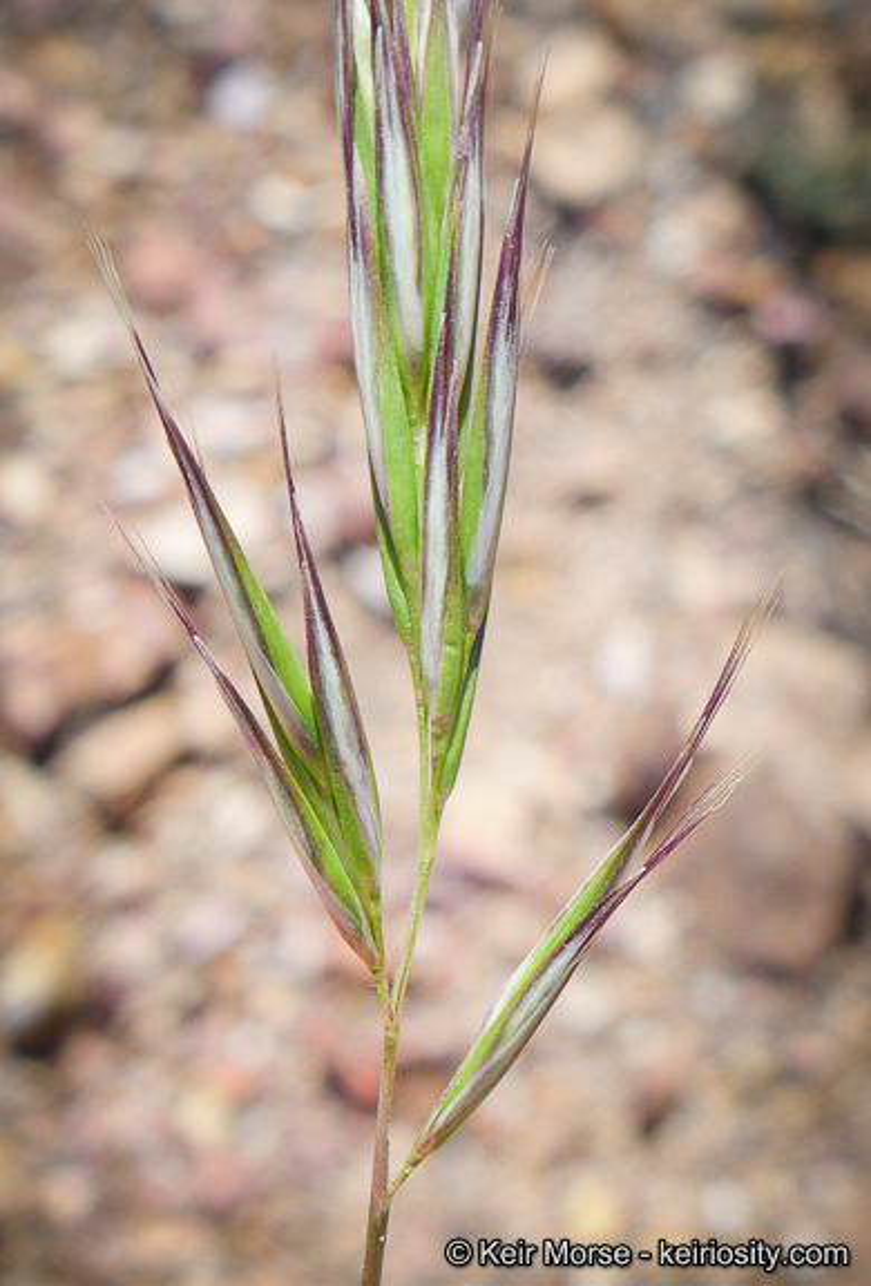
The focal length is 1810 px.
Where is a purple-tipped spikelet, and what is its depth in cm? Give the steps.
Location: (293, 699)
Edge pixels: (92, 237), (380, 974)
Size in the image = √((380 - 92)² + (974 - 237)²) = 791 px
Actual size ≈ 1.9 cm
Distance from the camera = focal length · actual size / size in the image = 1810 · 1.9 / 791 = 4.3 cm
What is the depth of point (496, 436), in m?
0.043
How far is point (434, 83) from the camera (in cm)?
4.2
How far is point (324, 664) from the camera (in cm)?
4.3
